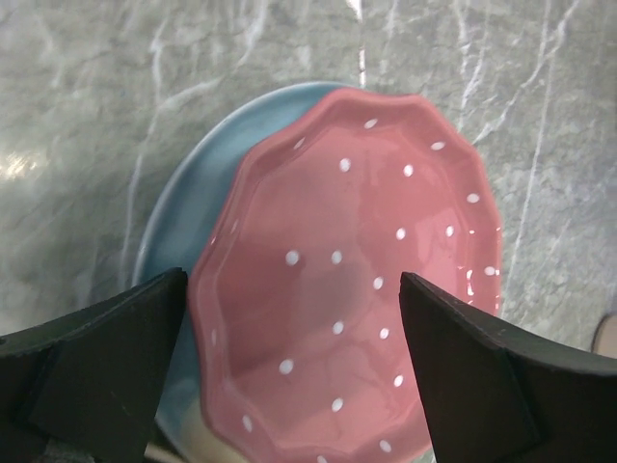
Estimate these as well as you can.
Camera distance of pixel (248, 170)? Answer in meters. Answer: ~0.139 meters
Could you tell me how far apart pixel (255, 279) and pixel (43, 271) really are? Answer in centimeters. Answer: ~7.8 centimeters
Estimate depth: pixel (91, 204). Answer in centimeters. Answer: ~14.1 centimeters
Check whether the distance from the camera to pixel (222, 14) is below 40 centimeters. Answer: yes
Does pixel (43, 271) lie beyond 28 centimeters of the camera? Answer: no
